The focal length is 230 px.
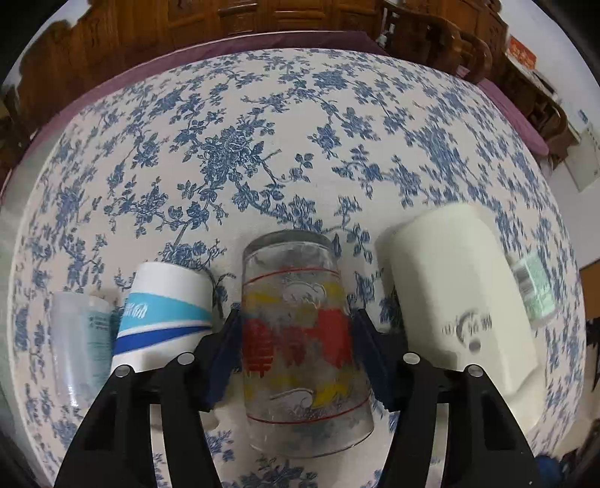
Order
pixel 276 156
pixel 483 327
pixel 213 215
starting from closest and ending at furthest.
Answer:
pixel 483 327 < pixel 213 215 < pixel 276 156

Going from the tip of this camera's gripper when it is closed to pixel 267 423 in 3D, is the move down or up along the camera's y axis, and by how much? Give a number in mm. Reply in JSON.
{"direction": "down", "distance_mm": 33}

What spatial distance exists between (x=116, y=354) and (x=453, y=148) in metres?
0.367

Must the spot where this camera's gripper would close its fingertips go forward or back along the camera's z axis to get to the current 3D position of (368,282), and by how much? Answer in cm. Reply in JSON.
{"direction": "forward", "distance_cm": 2.9}

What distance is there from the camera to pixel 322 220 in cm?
17.5

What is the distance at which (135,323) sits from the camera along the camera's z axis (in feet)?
0.297

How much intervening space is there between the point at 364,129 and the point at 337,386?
0.236m

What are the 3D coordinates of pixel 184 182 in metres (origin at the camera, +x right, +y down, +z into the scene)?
(-0.104, -0.066, 0.184)

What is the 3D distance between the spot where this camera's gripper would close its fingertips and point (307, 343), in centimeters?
4.2

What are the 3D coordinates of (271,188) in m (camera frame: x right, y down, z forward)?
(-0.023, -0.054, 0.183)

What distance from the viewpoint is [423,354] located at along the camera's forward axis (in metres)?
0.100

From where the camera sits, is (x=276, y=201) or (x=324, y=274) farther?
(x=276, y=201)

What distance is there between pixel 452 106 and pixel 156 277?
0.447m

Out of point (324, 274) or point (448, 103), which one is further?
point (448, 103)

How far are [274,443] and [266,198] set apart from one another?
163 mm

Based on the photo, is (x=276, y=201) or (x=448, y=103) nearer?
(x=276, y=201)

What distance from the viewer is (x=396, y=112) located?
0.761 feet

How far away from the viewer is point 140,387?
0.192ft

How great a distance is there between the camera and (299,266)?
0.109 meters

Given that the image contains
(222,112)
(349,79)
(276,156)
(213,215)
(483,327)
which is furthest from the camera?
(349,79)

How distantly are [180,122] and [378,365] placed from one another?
29.8 cm

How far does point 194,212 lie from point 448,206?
0.595 feet

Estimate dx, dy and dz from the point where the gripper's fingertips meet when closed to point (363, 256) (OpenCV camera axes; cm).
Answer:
(4.7, -3.3, 3.5)

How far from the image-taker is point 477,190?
197 millimetres

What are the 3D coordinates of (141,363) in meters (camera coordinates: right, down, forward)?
(-0.074, 0.051, 0.080)

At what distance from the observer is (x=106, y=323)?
12.2cm

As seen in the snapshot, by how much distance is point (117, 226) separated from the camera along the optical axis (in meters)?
0.168
